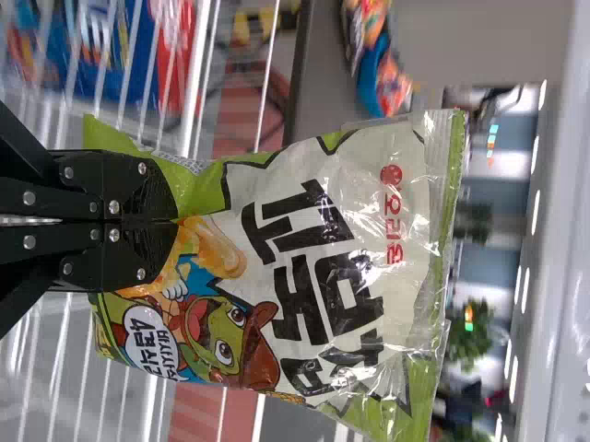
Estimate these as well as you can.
- depth of the spot at <312, 299>
(Unit: cm) Round it. Return JSON.
- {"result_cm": 14}
- Next, the distance between the spot at <300, 308> and the spot at <274, 186>. (Unit: cm) Round it. Return JSON.
- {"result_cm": 5}
- Tell me how far into the scene the spot at <274, 186> sits, measured from the camera. (Unit: cm) Round it. Return JSON.
- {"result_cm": 15}
- Between the spot at <183, 333> and the spot at <263, 181>, what's the distance? (Unit: cm) Round it. Return JSON.
- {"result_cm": 8}
- How much distance separates the camera from the spot at <487, 22>? (Unit: cm) Round it. Return JSON.
- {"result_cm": 144}
- Farther one, the spot at <300, 308> or the spot at <161, 128>? Return JSON.
- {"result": "spot at <161, 128>"}
- How far is the spot at <183, 333> from where the picture was taken? (Unit: cm) Round it. Return JSON.
- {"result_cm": 16}
